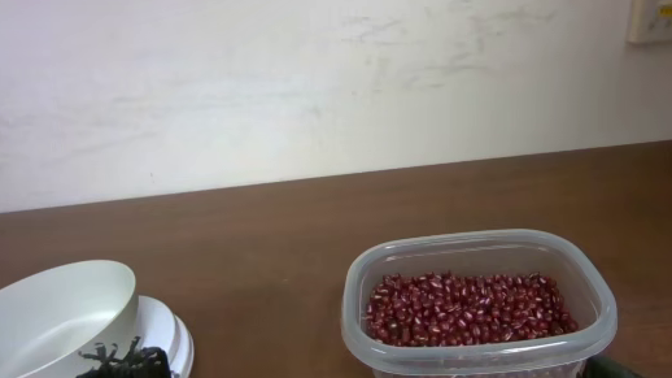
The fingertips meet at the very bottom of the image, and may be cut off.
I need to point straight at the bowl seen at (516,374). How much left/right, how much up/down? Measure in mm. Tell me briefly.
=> Approximately 78 mm right and 109 mm down.
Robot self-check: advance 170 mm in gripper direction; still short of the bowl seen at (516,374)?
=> Nope
